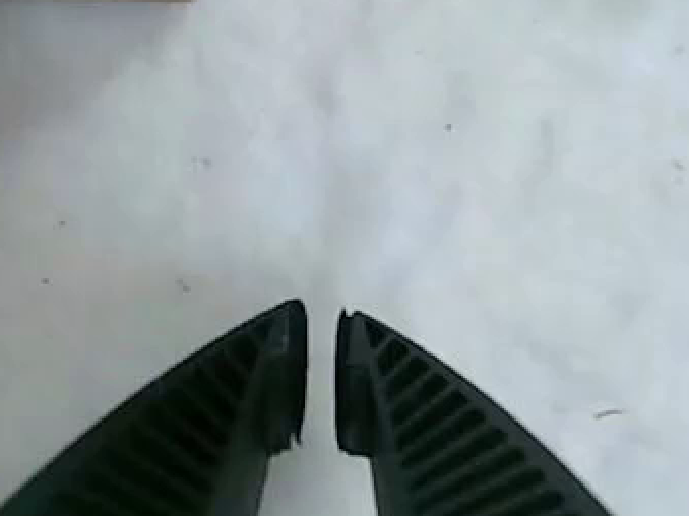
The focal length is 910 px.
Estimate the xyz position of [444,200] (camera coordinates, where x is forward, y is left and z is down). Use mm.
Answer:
(153, -17, -10)

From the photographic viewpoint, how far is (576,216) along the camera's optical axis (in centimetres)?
15.4

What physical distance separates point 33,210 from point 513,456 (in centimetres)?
8.8

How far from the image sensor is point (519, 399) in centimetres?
15.3

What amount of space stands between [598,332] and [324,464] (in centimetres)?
5.1

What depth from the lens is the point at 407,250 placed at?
6.00 inches

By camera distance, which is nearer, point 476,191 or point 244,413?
point 244,413

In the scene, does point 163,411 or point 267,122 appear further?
point 267,122

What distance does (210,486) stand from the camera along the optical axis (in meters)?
0.101

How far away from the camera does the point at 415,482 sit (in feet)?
0.332

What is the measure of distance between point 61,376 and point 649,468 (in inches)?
3.83

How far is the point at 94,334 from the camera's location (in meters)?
0.149

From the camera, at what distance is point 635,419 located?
0.153 meters

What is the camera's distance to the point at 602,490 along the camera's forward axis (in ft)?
0.502

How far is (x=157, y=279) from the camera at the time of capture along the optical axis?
15.0cm

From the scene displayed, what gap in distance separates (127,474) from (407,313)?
0.207ft

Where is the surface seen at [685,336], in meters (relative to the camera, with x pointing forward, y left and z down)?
(0.154, -0.058, 0.013)

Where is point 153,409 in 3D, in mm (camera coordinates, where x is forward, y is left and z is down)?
(111, 23, 18)

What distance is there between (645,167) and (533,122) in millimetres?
21

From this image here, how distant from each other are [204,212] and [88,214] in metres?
0.019

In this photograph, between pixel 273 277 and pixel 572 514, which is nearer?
pixel 572 514
